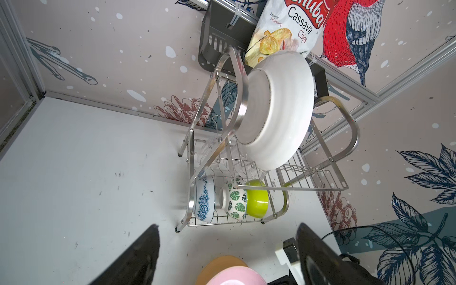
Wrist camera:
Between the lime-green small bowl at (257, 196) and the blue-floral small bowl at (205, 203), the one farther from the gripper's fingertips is the lime-green small bowl.
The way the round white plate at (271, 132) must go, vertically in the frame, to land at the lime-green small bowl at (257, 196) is down.
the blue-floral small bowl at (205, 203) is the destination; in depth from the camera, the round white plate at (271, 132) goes farther
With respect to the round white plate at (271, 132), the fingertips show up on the left side of the frame.
